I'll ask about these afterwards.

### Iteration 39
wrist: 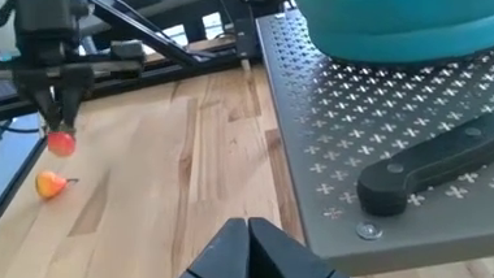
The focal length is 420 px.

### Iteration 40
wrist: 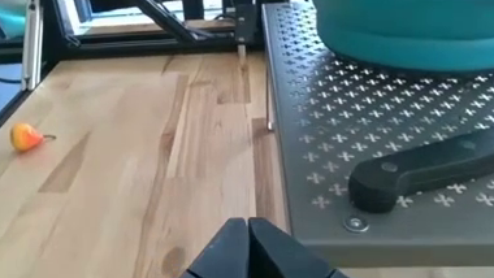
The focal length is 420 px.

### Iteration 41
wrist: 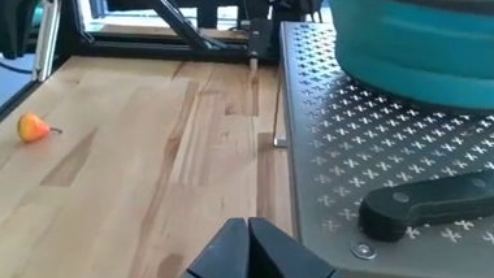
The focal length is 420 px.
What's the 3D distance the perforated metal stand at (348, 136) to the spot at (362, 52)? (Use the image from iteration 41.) Close to 59 millimeters.
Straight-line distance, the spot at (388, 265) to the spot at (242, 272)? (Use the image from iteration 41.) 98 millimeters

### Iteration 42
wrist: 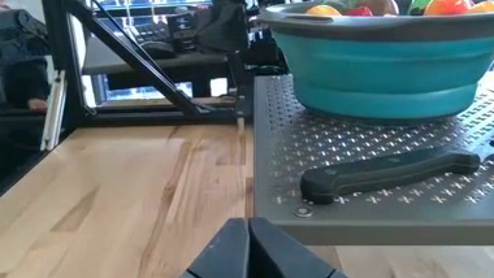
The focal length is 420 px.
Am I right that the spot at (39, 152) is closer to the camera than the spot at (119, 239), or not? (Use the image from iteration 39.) no
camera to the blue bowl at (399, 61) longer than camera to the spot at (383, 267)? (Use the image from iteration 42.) no
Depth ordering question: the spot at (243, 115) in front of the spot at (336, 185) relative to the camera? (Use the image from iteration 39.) no
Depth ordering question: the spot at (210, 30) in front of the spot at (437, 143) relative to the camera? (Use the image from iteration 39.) no
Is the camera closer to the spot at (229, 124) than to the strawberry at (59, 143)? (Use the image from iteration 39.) no
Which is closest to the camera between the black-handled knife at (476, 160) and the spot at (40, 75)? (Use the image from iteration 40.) the black-handled knife at (476, 160)
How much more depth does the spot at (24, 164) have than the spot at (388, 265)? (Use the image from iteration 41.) My estimate is 265 millimeters.
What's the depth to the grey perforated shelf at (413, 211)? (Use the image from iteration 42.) Looks like 205 millimeters.
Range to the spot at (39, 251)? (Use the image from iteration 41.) Its depth is about 319 millimeters.
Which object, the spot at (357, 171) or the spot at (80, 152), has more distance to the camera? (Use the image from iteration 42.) The spot at (80, 152) is the more distant one.
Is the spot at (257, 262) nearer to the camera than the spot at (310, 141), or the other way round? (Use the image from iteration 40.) The spot at (257, 262).
